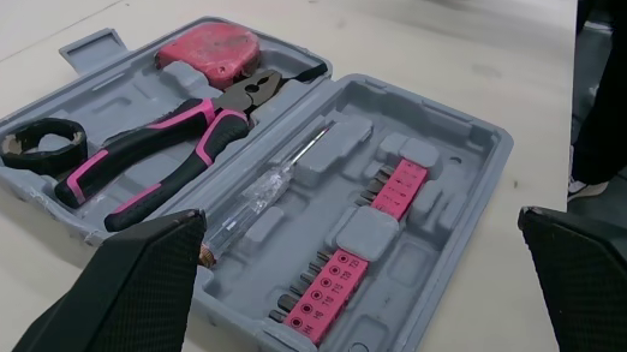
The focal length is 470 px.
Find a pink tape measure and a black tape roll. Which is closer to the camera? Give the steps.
Pink tape measure: at (208, 51), depth ≈ 32.7 cm
Black tape roll: at (41, 138), depth ≈ 25.8 cm
Comparison: 25.8 < 32.7
Answer: black tape roll
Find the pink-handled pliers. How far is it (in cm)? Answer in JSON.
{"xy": [219, 136], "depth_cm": 26.5}
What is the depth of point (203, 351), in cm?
18.5
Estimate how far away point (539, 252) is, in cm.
9.6
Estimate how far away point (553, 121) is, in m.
0.332
